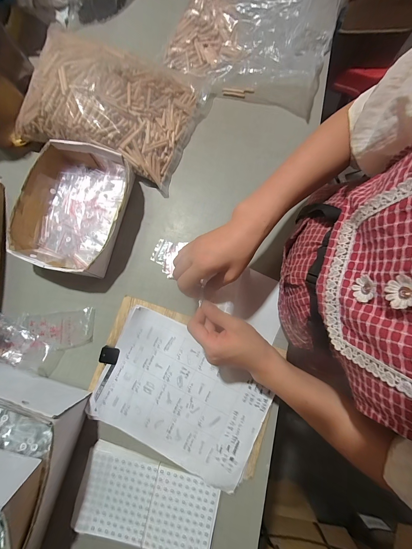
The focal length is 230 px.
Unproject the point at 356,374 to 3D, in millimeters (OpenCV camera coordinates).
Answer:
(152, 101, 232)

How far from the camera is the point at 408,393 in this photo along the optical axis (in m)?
0.181

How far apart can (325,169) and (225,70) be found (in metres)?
0.371

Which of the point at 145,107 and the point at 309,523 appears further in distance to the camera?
the point at 309,523

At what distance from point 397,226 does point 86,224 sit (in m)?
0.487

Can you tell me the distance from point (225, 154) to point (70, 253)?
386mm

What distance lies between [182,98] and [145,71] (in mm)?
93

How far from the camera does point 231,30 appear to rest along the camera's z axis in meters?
0.538

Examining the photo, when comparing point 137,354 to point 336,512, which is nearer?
point 137,354

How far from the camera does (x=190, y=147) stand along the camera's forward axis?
507 mm

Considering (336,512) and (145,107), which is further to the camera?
(336,512)

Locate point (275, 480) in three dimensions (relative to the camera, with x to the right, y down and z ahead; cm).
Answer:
(30.9, 92.0, 102.8)

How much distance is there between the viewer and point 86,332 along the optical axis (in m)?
0.434

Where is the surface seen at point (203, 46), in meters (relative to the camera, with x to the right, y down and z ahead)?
(-0.007, -0.535, 0.541)

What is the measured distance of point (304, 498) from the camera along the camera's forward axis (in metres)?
1.004

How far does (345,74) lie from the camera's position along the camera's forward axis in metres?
0.880

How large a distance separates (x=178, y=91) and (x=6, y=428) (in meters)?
0.704

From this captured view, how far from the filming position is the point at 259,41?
0.502 meters

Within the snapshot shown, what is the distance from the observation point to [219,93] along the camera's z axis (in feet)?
1.737

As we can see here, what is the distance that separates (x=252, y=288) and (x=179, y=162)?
314 mm

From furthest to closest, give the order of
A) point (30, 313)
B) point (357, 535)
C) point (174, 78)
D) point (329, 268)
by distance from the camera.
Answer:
1. point (357, 535)
2. point (174, 78)
3. point (30, 313)
4. point (329, 268)

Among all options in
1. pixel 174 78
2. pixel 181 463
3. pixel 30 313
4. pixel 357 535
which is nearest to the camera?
pixel 181 463

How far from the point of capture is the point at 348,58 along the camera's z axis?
836mm
